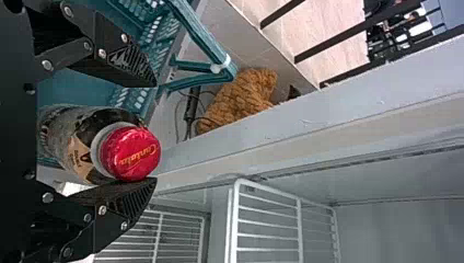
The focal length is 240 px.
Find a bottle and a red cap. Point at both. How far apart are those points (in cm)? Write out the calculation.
Bottle: at (99, 139), depth: about 14.4 cm
Red cap: at (130, 147), depth: about 14.6 cm
Offset in the image plane: about 1.9 cm
Depth offset = 14.6 - 14.4 = 0.2 cm
Straight-line distance = sqrt(offset in the image plane^2 + depth offset^2) = sqrt(1.9^2 + 0.2^2) = 1.9 cm
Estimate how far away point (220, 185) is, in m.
0.406
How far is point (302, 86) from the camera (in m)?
1.306
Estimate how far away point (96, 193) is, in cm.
12.3
